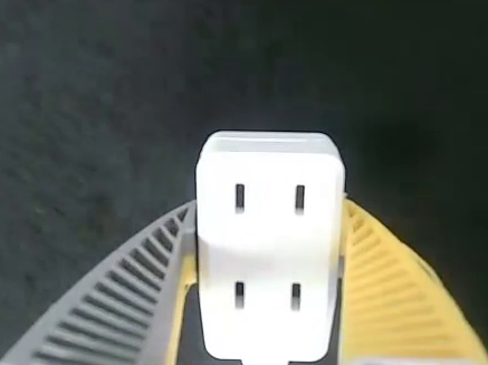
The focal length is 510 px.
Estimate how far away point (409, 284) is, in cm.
9.5
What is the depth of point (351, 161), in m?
0.14
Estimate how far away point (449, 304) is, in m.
0.09
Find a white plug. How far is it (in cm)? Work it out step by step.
Position in the image: (270, 188)
Edge pixels: (199, 252), (337, 252)
Span in pixels = 337 − 199 = 138 px
Actual span ≈ 3.1 cm
Distance from the camera = focal length × actual span / span in pixels = 510 × 3.1 / 138 = 11.5 cm
